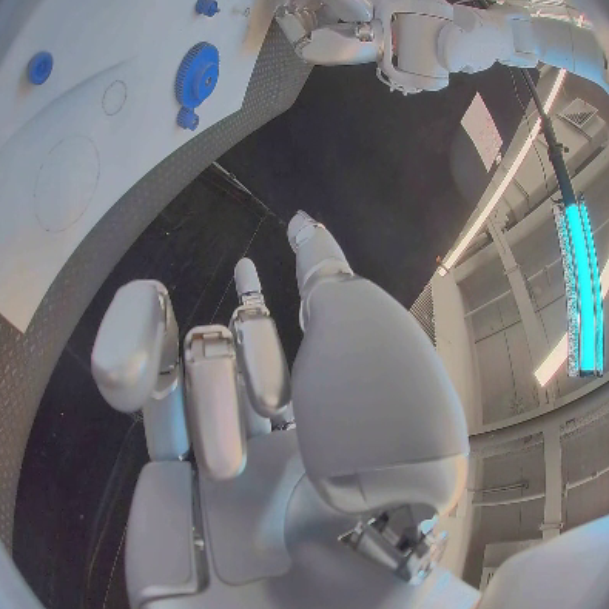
1. At what distance from the camera does the spot at (154, 165) appear (centimeters)? Reply in plain English.
That's 18.4 centimeters.
2. what depth is the spot at (395, 241) at
Measure in centimeters. Reply in plain English.
It's roughly 100.7 centimeters from the lens.
3. What is the distance between the camera and the spot at (191, 306) (centimeters)? Reply in plain English.
It's 70.0 centimeters away.
4. What distance separates the spot at (358, 239) from the camera (centimeters)? Reply in plain English.
Looks like 102.0 centimeters.
